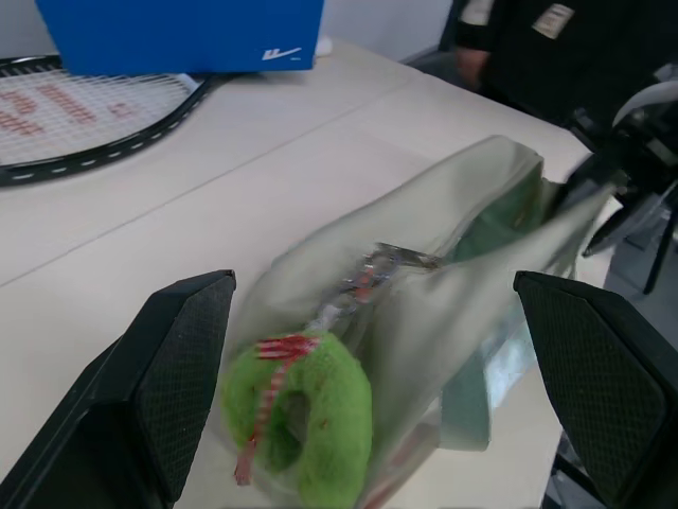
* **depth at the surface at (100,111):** 18.7 in.
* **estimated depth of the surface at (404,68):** 32.4 in.
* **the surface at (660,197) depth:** 9.5 in.
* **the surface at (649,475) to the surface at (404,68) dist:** 34.1 in.
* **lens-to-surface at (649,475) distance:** 2.4 in.
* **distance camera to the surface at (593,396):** 2.8 in.
